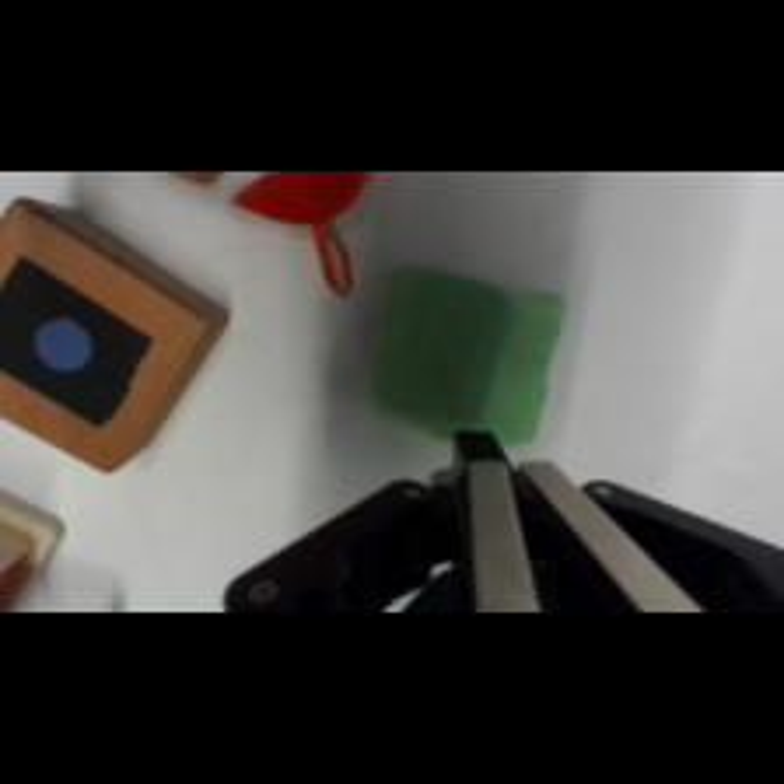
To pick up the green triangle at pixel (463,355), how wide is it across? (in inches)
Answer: 3.6
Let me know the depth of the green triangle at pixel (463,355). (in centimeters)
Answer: 19.5
